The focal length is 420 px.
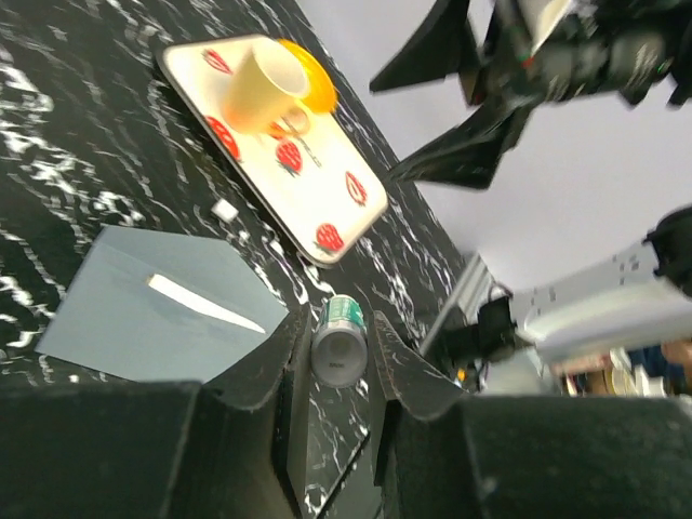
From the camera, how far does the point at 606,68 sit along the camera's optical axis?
0.28m

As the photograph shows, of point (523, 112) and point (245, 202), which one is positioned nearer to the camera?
point (523, 112)

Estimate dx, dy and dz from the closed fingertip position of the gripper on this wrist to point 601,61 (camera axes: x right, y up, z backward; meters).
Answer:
(0.174, 0.156, -0.132)

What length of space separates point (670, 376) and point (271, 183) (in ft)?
4.81

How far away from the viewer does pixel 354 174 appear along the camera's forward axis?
72.1 centimetres

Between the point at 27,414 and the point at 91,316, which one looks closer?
the point at 27,414

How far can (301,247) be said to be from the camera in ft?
1.81

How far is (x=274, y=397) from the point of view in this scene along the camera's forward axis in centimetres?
7.1

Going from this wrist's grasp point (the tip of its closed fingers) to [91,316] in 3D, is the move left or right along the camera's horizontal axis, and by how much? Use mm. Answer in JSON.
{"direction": "left", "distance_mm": 218}

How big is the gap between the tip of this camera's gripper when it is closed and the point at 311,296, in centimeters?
40.6

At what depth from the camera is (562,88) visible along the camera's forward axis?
28.8 cm

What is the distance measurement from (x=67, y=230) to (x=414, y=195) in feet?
2.06

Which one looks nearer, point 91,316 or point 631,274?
point 91,316

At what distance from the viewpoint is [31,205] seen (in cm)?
36.2

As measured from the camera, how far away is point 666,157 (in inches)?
28.10

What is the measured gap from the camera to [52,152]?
0.39 meters

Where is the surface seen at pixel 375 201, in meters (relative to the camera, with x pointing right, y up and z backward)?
(0.048, 0.106, -0.729)

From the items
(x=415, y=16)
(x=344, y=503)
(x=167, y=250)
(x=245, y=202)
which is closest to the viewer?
(x=167, y=250)

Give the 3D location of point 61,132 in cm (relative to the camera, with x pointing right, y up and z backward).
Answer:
(-27.7, 12.7, -40.3)

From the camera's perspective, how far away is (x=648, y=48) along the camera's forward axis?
0.916ft

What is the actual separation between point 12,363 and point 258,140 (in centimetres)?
39.5

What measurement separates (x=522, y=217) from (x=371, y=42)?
474 mm

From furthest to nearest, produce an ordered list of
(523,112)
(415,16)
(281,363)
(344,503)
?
(415,16) > (344,503) > (523,112) > (281,363)

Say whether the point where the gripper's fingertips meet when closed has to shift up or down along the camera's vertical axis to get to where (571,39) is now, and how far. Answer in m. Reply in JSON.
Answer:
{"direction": "up", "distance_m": 0.169}

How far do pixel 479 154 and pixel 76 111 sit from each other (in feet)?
1.30

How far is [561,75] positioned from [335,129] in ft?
1.61

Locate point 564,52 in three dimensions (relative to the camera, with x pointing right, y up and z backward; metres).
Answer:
(0.145, 0.141, -0.278)
